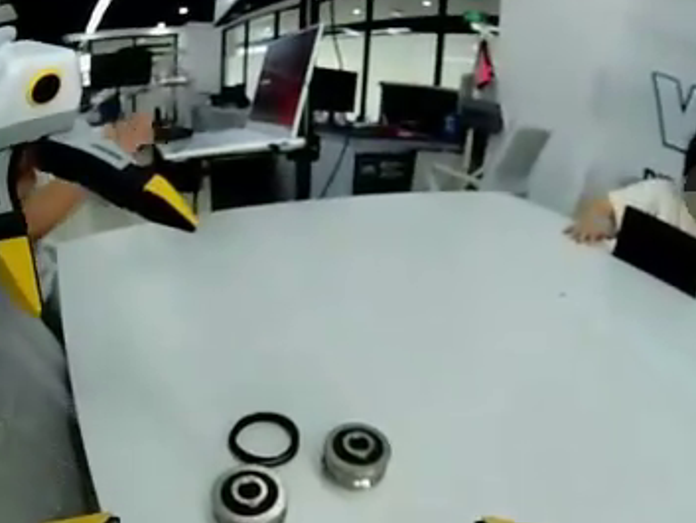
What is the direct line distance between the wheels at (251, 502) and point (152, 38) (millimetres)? about 4476 millimeters
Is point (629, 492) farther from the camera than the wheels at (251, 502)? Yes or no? yes
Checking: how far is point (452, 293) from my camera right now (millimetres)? about 487 millimeters
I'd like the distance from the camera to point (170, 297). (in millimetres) about 404 millimeters
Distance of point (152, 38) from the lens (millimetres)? about 3459 millimeters
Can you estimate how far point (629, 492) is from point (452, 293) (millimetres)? about 305 millimeters
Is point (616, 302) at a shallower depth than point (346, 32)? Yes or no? yes
